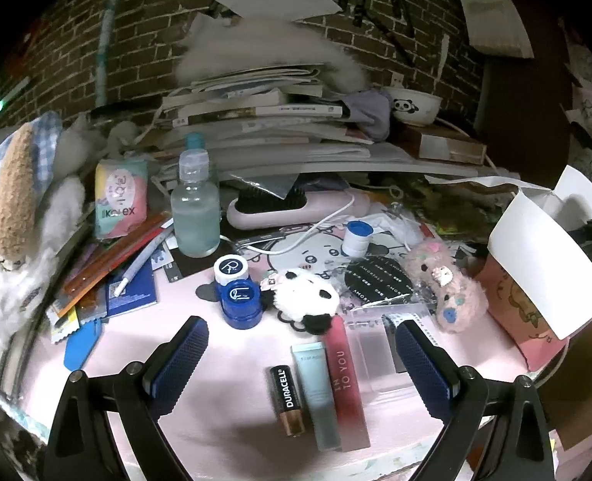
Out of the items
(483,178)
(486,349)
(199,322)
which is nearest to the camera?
(199,322)

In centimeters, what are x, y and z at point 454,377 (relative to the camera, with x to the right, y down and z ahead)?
(5.5, 4.6, 5.8)

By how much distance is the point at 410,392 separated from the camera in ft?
0.44

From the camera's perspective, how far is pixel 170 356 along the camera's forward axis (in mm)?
72

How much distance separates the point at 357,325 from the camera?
0.18 meters

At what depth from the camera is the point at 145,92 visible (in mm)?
445

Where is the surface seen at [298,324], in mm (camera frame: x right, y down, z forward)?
(2, 67, 180)

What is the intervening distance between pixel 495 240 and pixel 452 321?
0.09 metres

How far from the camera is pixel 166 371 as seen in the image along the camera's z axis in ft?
0.21

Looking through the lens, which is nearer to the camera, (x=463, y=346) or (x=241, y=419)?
(x=241, y=419)

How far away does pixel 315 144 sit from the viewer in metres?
0.30

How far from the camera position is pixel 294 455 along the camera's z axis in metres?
0.10

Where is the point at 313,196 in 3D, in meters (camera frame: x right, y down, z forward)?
(0.023, -0.057, 0.300)

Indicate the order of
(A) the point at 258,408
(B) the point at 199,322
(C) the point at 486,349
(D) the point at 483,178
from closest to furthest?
1. (B) the point at 199,322
2. (A) the point at 258,408
3. (C) the point at 486,349
4. (D) the point at 483,178

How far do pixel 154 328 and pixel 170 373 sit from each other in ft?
0.37

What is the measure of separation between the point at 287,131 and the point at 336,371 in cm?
28.6

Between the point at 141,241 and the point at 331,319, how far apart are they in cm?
20.8

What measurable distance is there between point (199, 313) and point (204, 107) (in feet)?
0.97

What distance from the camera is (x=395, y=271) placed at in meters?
0.21

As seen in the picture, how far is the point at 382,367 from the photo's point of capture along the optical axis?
152mm

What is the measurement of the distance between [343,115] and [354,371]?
32.5cm

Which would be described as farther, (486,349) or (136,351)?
(486,349)

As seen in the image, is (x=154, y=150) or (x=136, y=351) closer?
(x=136, y=351)
